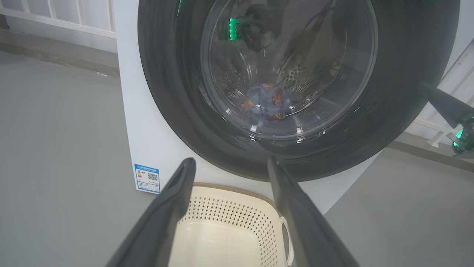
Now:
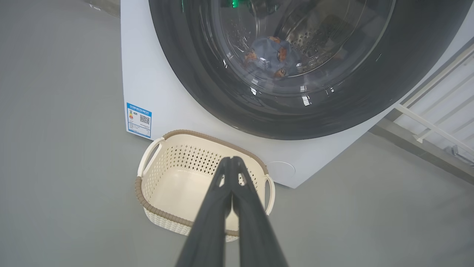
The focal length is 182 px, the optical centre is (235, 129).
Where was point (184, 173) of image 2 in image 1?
[196, 225]
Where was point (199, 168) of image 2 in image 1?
[211, 217]
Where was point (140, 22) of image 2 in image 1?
[139, 93]
